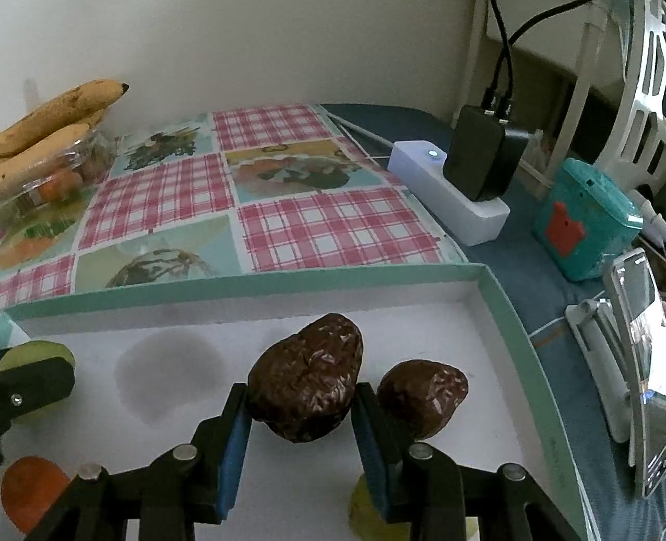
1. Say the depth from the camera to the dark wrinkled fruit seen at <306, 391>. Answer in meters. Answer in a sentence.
The camera sees the dark wrinkled fruit seen at <306, 391> at a depth of 0.098 meters.
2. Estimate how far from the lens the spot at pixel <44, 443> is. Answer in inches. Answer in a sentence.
Along the camera's viewing axis, the spot at pixel <44, 443> is 3.7 inches out.
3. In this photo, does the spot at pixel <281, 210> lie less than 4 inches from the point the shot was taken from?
Nope
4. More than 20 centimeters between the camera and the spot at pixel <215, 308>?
Nope
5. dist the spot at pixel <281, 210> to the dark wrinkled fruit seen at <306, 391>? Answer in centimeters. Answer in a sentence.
The distance of the spot at pixel <281, 210> from the dark wrinkled fruit seen at <306, 391> is about 14.8 centimeters.
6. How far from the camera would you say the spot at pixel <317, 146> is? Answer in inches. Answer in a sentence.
The camera sees the spot at pixel <317, 146> at a depth of 12.4 inches.
